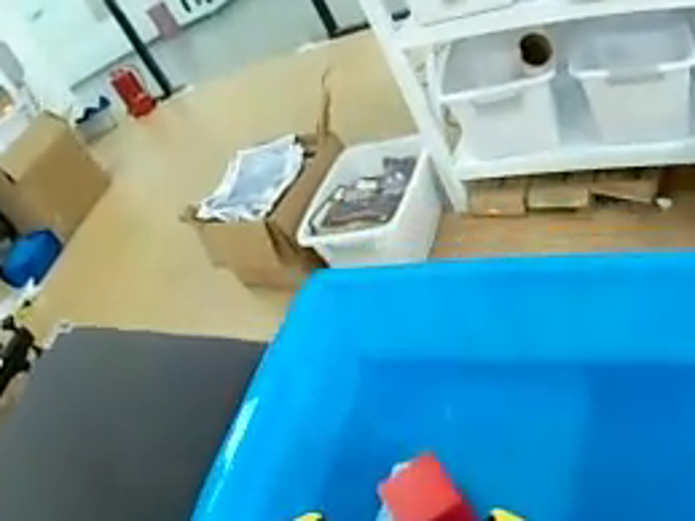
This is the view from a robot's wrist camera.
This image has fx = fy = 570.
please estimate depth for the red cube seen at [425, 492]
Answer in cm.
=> Around 22.2 centimetres.
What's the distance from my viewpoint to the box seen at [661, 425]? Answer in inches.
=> Around 8.6 inches.
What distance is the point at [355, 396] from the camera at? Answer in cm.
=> Around 31.5 centimetres.
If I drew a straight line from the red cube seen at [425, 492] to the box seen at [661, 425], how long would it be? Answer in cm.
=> Around 11.1 centimetres.
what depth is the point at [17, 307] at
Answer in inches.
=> Around 105.3 inches.
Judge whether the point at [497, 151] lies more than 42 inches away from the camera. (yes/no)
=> Yes.
